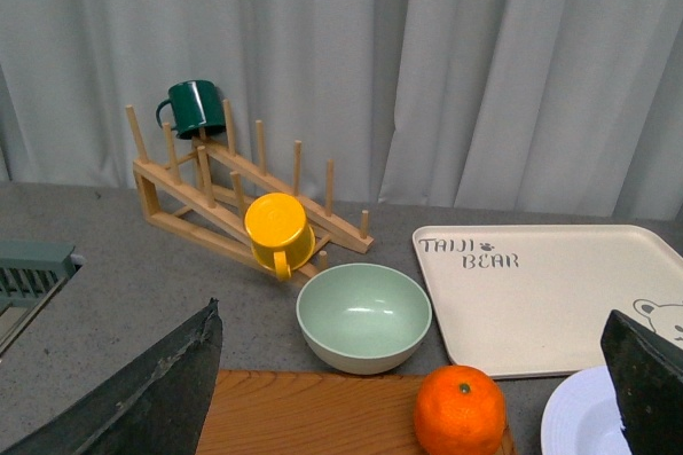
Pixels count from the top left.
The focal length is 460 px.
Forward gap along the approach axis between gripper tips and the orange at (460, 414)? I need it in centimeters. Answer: 15.1 centimeters
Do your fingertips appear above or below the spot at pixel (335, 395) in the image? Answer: above
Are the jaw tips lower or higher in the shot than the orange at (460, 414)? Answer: higher
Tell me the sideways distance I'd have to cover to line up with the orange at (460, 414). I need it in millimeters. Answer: right 60 millimeters
